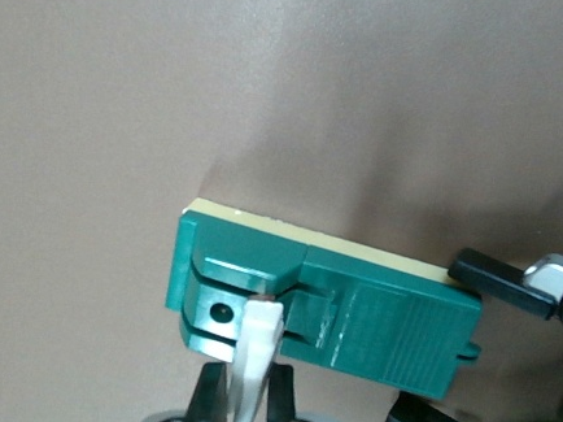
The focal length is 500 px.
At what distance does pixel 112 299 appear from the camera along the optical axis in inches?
9.22

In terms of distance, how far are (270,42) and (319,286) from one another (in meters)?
0.093

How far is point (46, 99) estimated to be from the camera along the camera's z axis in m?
0.212

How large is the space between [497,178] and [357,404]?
0.385 feet

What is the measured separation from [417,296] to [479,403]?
0.077 meters

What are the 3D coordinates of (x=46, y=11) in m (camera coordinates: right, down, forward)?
(-0.096, -0.081, 0.201)

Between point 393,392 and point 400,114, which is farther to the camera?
point 393,392

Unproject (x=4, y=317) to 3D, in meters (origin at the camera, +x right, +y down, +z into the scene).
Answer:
(-0.140, 0.054, 0.248)

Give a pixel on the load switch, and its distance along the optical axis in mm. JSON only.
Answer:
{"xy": [322, 308], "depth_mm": 184}

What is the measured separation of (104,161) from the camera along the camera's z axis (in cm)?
21.5

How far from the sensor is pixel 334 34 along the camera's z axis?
187 millimetres

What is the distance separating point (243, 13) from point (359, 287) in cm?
11.1

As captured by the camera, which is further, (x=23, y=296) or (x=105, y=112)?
(x=23, y=296)

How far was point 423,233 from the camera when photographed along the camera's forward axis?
203mm

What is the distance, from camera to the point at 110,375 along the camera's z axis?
247 mm

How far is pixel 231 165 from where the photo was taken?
0.207 metres

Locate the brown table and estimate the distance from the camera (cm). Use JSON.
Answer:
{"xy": [105, 73], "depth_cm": 20.4}

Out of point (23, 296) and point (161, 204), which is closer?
point (161, 204)

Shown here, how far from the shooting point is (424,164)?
0.195m
